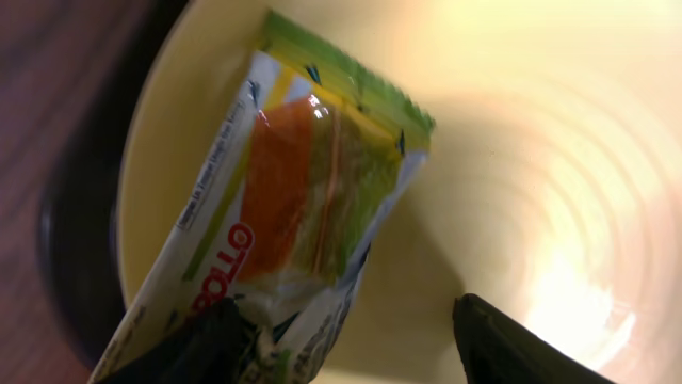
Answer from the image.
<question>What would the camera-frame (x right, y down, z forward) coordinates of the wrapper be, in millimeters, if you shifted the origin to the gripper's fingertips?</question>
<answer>(-6, -44, -5)</answer>
